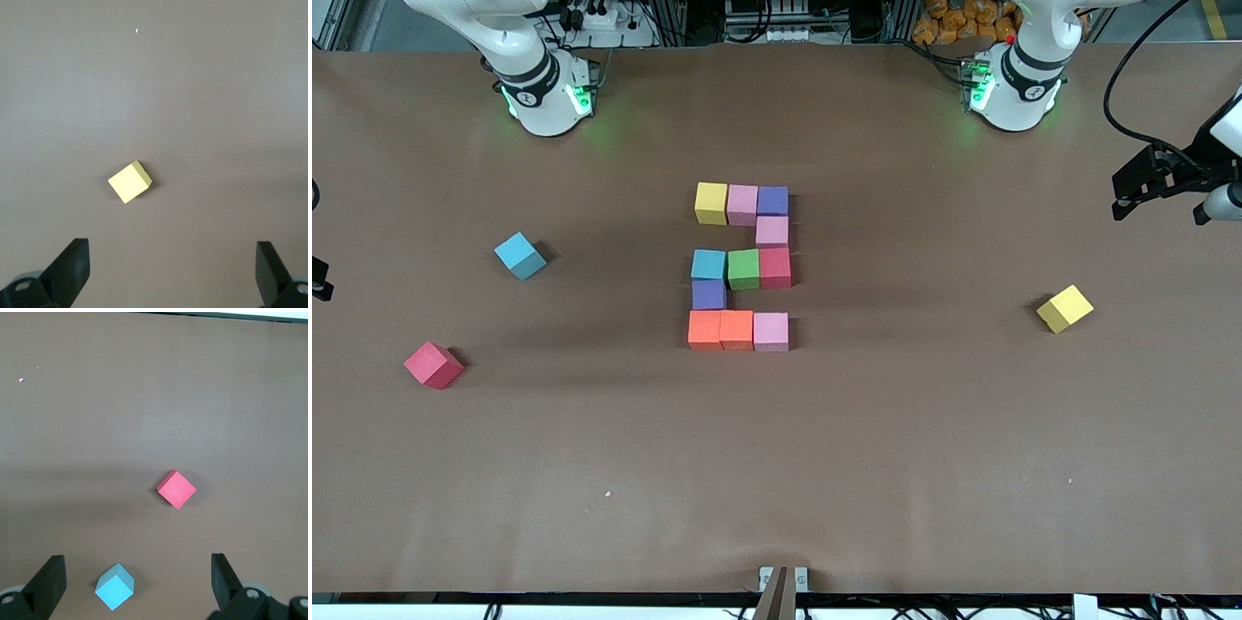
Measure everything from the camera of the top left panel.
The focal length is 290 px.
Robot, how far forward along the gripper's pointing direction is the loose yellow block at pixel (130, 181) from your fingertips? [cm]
~40.1 cm.

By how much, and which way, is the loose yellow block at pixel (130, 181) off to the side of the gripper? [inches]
Left by 4.4 in.

